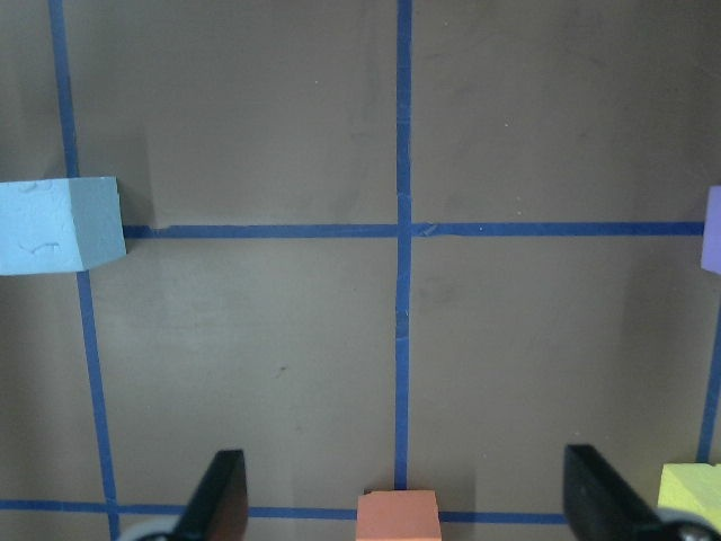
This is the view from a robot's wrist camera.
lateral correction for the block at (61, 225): 20.6 centimetres to the left
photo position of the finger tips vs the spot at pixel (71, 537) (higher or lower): higher
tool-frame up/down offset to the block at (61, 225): 7.1 centimetres up
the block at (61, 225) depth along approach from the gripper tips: 18.2 centimetres
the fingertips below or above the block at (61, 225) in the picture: below
